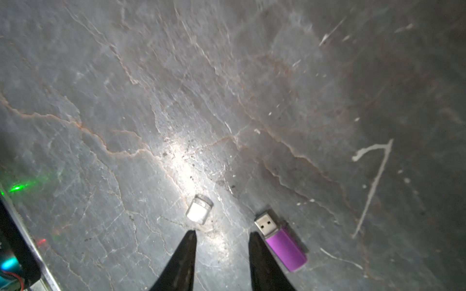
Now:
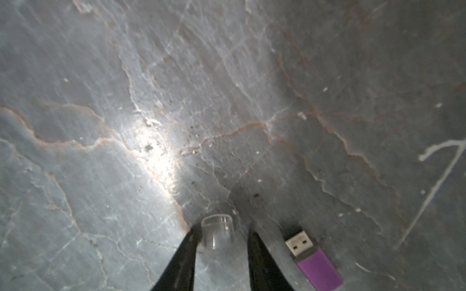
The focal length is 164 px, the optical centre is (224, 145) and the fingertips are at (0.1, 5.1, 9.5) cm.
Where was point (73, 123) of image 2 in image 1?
[126, 141]
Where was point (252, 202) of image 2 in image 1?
[231, 192]
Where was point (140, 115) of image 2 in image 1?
[160, 135]
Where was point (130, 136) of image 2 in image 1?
[154, 147]
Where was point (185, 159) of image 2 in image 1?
[186, 161]
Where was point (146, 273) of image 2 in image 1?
[162, 243]
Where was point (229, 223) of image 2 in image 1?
[216, 207]
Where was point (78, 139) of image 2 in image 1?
[127, 150]
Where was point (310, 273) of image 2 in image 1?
[278, 250]
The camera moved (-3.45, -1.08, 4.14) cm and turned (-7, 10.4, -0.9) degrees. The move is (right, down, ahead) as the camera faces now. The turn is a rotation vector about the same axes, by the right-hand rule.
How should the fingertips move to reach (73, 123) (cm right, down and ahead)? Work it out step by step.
Same point in image 1: (126, 141)
Lens distortion: small
Corrected for the turn = (126, 141) rotated by (7, -10.4, 0.9) degrees = (79, 117)
Parallax in x = 79 - 73 = 6 px, too small to triangulate
Depth by eye ≈ 7.6 cm
Right of the camera = (x - centre x) * depth / focal length = (73 - 224) * 7.6 / 164 = -7.0 cm
Down from the camera = (y - centre y) * depth / focal length = (123 - 145) * 7.6 / 164 = -1.0 cm
Offset = (right, down, depth) - fingertips = (-7.0, -1.0, 7.6) - (0.1, 5.1, 9.5) = (-7.1, -6.1, -1.9) cm
Between the fingers? no
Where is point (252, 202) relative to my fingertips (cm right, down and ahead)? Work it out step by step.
Same point in image 1: (231, 192)
Lens distortion: small
Corrected for the turn = (231, 192) rotated by (7, -10.4, 0.9) degrees = (201, 171)
Parallax in x = 201 - 252 = -51 px
Pixels from centre = 201 - 224 = -23 px
Depth = (focal length * move right - pixels from centre * move ahead) / parallax = (164 * (-3.45) - (-23) * 4.14) / (-51) = (-565.8 - (-95.22)) / (-51) = -470.58 / (-51) = 9.2 cm
Right of the camera ≈ 1.6 cm
Down from the camera ≈ 3.0 cm
Offset = (right, down, depth) - fingertips = (1.6, 3.0, 9.2) - (0.1, 5.1, 9.5) = (1.5, -2.1, -0.3) cm
Between the fingers? no
